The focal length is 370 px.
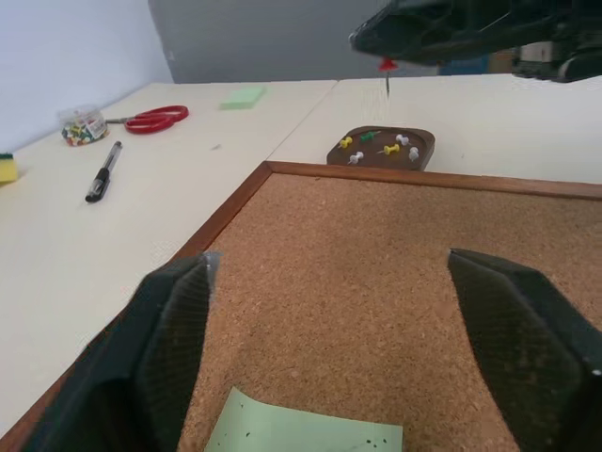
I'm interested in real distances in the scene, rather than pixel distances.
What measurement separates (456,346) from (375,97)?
1.338 ft

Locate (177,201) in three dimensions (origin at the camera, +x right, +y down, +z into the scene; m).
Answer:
(-0.113, -0.025, 0.339)

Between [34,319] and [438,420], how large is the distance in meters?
0.246

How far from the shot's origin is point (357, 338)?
0.602ft

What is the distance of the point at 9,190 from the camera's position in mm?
414

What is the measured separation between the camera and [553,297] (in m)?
0.068

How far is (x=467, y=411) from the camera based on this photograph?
14.9 centimetres

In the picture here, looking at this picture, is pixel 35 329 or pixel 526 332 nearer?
pixel 526 332

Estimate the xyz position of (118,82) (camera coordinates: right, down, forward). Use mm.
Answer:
(-338, -273, 678)

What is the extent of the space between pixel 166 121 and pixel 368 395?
0.475 meters

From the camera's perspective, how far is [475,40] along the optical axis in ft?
0.432

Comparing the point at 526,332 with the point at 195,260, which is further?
the point at 195,260

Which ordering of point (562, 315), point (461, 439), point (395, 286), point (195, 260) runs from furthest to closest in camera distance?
point (395, 286)
point (461, 439)
point (195, 260)
point (562, 315)

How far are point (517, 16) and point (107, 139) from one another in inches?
20.49

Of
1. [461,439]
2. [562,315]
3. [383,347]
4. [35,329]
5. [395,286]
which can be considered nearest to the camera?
[562,315]

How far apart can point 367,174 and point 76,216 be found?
26.9 cm

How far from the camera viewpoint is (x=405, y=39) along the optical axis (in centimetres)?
13.5

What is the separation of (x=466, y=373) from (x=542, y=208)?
144 mm

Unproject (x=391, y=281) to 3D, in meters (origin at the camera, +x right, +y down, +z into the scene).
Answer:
(0.052, 0.029, 0.211)

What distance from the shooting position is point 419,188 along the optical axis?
0.931 ft

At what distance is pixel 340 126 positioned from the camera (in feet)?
1.428

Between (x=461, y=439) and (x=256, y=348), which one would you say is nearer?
(x=461, y=439)

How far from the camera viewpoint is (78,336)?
0.220 meters
